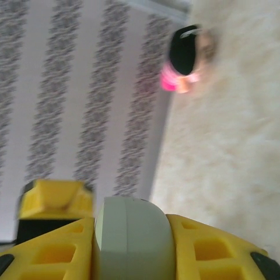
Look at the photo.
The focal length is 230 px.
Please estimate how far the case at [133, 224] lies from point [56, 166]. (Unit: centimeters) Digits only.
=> 64.0
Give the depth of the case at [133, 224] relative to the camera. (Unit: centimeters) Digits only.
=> 7.5
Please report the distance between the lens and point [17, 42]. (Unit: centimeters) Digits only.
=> 59.5
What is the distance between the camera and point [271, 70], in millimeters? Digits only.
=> 365
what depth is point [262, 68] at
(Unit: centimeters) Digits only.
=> 38.3
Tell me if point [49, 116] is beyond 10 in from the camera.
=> yep
